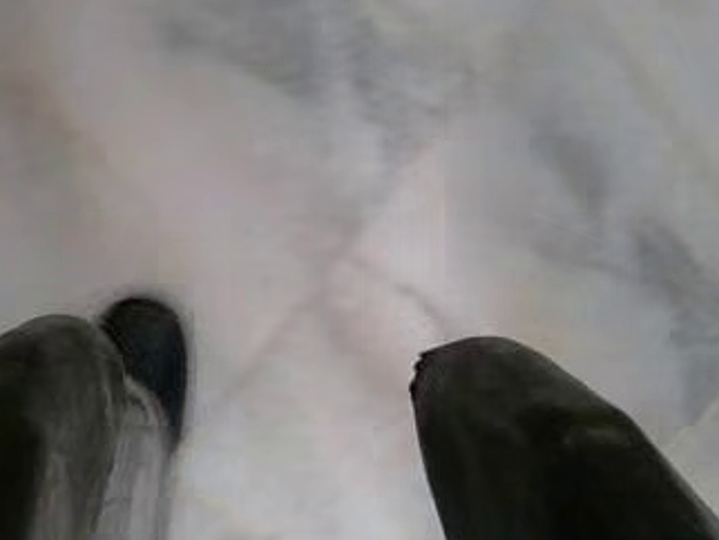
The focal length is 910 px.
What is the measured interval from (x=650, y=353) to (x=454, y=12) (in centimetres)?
28.8

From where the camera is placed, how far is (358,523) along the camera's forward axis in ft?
2.150

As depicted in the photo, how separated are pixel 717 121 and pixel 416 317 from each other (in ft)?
0.871

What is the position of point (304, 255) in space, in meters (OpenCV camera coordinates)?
(-0.041, -0.010, 0.643)

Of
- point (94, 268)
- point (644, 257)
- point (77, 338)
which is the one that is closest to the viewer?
point (77, 338)

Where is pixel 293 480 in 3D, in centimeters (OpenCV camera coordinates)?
(-4.9, 15.1, 64.4)

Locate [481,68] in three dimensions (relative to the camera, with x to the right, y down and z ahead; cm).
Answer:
(8.3, -14.3, 66.9)

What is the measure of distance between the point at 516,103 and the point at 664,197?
131 millimetres

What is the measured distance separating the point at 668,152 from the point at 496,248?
0.480ft

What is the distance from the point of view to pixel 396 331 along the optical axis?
65.9 centimetres

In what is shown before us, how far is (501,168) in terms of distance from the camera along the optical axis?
674mm

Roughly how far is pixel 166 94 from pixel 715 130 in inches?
15.81

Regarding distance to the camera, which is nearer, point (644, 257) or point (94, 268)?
point (94, 268)

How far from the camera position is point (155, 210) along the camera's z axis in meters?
0.618

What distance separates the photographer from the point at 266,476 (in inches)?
25.16

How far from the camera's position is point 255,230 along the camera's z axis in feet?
2.081

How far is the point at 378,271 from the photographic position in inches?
25.78

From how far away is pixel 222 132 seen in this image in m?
0.628

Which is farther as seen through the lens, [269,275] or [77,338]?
[269,275]

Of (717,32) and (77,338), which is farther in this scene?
(717,32)

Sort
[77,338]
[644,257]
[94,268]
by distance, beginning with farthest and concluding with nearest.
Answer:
1. [644,257]
2. [94,268]
3. [77,338]

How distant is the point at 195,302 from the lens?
625 mm

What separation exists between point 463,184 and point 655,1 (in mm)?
193
